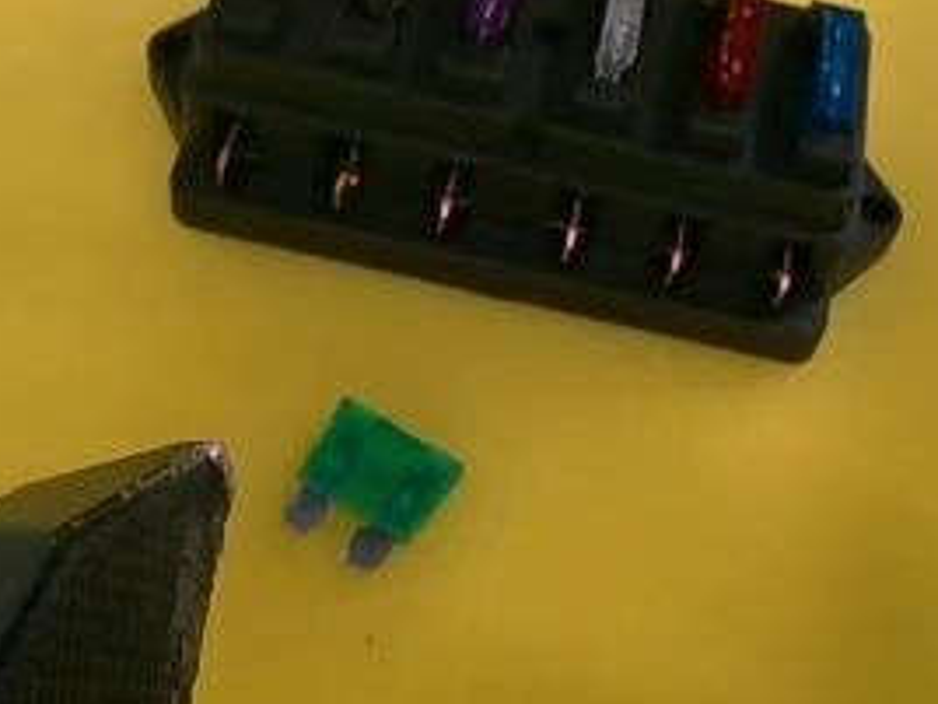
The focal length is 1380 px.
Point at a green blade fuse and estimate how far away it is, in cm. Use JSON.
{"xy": [376, 471], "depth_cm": 17.2}
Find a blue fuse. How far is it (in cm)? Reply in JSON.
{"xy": [845, 40], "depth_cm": 18.4}
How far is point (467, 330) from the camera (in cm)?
19.2
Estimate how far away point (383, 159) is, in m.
0.181
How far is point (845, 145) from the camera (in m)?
0.177
